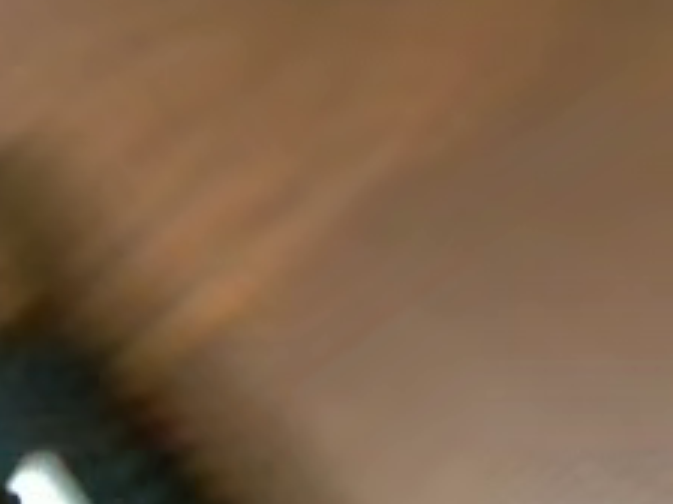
Tell me the distance between the spot at pixel [31, 346] and the spot at pixel [488, 214]. Measure in millimetres. Format: JSON
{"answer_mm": 178}

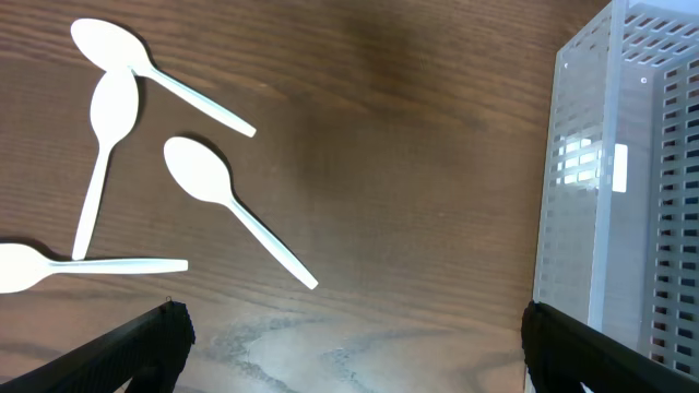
Tell me the distance between the spot at pixel [311, 32] and the spot at pixel [211, 20]. Measure in millimetres. Format: JSON
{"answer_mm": 89}

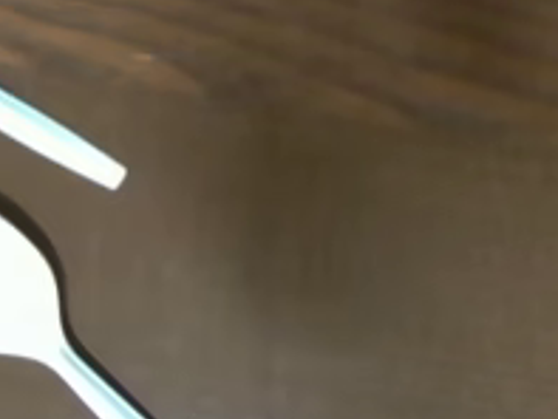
Tell me the distance between the spot at pixel [233, 159] and the spot at pixel [256, 137]. Measure in millimetres. Format: JSON
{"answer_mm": 11}

